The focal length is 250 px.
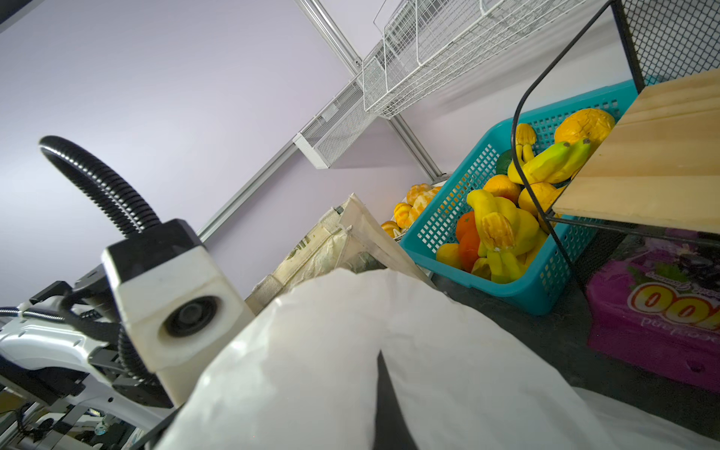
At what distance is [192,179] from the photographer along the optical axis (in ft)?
2.153

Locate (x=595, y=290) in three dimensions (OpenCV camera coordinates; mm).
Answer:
(211, 64, 230)

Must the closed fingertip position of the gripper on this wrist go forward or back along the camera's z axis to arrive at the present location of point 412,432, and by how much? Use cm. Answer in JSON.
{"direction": "back", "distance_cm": 2.8}

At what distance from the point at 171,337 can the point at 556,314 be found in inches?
15.36

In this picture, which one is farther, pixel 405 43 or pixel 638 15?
pixel 405 43

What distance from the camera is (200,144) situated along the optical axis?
0.657 m

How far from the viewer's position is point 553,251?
0.260 m

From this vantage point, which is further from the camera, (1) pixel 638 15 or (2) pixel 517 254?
(2) pixel 517 254

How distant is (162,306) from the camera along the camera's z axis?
0.291 ft

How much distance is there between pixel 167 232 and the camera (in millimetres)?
102

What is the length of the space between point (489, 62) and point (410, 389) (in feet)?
1.861

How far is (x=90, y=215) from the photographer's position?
0.589m

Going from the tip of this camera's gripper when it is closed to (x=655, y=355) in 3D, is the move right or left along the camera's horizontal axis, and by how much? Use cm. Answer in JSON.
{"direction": "right", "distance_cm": 22.5}

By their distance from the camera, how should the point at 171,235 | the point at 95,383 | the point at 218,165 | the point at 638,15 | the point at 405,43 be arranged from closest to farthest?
the point at 171,235 < the point at 638,15 < the point at 95,383 < the point at 405,43 < the point at 218,165

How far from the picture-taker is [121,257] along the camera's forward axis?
92 mm

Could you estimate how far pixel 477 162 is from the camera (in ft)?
1.767

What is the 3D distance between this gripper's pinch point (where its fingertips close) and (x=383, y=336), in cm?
1.7

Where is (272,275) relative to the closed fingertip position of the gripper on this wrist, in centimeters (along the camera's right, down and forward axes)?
(-15.3, 4.1, 32.6)

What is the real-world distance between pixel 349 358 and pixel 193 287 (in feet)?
0.213

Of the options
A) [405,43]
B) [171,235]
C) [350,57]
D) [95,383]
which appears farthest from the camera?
[350,57]

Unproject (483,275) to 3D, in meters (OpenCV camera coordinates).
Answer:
(0.176, 0.080, 0.371)

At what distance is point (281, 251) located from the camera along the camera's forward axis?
2.451 ft

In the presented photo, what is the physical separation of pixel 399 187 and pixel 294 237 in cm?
37.4

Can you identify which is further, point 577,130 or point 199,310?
point 577,130

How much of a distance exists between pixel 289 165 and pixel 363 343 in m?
0.709

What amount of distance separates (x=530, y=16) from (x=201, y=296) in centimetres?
34.1

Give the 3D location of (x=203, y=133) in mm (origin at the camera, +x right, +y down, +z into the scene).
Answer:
(-419, -204, 658)
